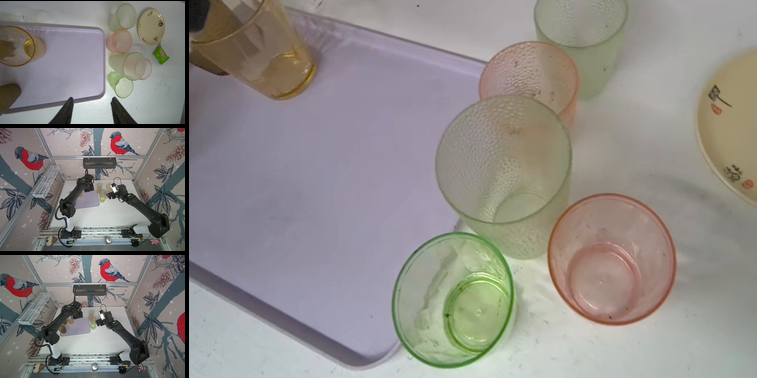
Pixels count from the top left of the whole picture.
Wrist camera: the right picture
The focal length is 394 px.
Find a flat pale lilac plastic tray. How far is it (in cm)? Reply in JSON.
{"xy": [280, 199], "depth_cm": 36.2}
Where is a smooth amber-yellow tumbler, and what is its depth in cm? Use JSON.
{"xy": [261, 36], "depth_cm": 34.3}
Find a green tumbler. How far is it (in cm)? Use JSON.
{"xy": [454, 301], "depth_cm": 30.5}
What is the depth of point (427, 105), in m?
0.38
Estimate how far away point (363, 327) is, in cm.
30.5
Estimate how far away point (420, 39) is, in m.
0.43
